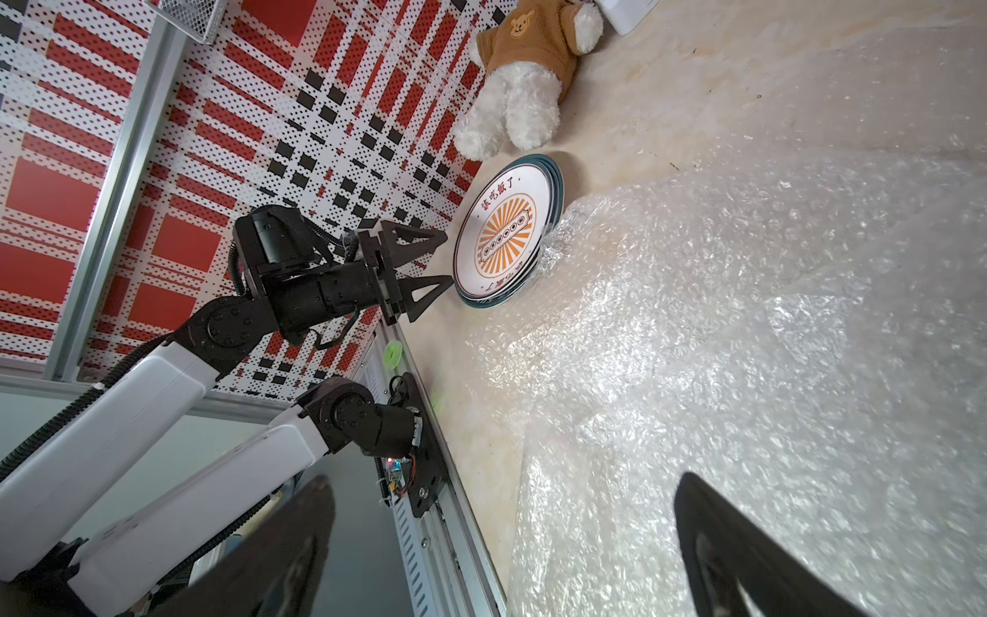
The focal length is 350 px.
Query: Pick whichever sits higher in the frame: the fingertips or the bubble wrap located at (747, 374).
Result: The bubble wrap located at (747, 374)
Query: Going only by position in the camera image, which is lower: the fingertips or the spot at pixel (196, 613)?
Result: The spot at pixel (196, 613)
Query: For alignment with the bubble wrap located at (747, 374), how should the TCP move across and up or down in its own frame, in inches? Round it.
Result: 6 inches right, then 2 inches down
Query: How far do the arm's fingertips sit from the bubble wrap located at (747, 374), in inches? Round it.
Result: Around 8 inches
